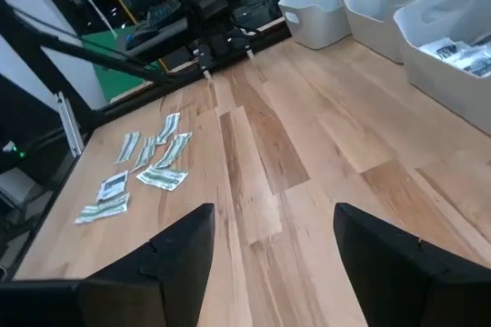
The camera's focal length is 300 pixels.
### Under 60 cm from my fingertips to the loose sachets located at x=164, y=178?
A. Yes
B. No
A. Yes

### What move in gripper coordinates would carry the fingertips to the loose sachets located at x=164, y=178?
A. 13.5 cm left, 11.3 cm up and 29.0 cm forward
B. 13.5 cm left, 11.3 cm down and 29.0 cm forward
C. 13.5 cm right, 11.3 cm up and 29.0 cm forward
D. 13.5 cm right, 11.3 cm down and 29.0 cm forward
B. 13.5 cm left, 11.3 cm down and 29.0 cm forward

